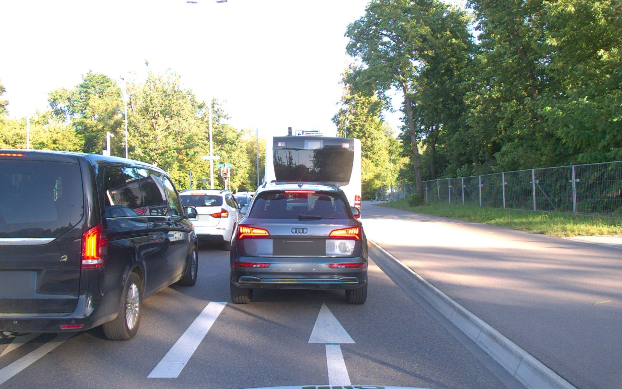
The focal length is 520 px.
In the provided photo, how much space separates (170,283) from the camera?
23.3 ft

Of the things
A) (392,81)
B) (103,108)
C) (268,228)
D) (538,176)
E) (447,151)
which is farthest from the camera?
(103,108)

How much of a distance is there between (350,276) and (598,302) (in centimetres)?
297

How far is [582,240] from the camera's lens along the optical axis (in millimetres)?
12853

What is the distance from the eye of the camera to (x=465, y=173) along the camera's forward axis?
3649 centimetres

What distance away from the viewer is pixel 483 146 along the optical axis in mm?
34935

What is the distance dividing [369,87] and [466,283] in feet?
105

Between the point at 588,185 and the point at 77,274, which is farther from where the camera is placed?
the point at 588,185

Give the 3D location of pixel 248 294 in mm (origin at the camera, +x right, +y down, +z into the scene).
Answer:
(-881, 1288, 6861)

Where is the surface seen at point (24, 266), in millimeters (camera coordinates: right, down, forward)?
(-2460, 602, 4412)

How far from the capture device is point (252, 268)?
646 centimetres

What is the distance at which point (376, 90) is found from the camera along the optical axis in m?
37.4

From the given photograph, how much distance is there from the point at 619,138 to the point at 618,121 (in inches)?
35.0

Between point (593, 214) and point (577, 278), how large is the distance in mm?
12370

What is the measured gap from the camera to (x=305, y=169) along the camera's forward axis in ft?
43.6

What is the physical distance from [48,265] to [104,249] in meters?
0.46

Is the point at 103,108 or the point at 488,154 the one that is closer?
the point at 488,154

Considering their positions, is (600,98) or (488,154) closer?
(600,98)

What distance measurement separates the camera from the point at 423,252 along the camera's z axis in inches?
464

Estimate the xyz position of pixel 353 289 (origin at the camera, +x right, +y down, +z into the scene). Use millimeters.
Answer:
(504, 1250, 6955)

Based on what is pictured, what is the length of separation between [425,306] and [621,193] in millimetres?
16326

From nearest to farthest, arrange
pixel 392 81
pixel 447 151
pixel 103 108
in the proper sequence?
pixel 392 81, pixel 447 151, pixel 103 108

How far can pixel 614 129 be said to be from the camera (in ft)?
62.8
